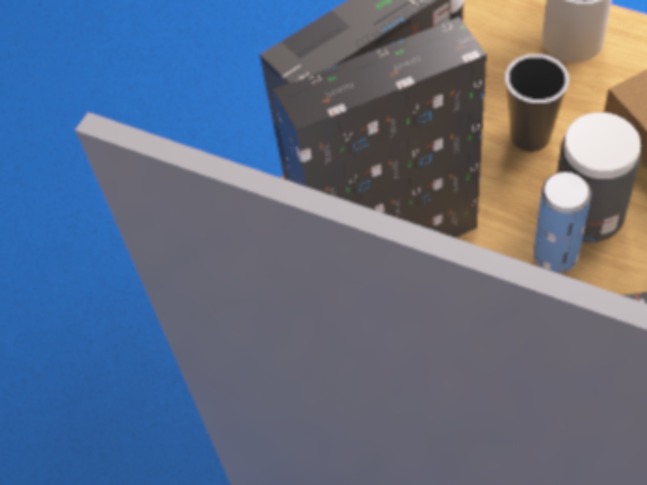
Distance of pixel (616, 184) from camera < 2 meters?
Yes

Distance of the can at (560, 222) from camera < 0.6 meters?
No

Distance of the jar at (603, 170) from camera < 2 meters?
Yes

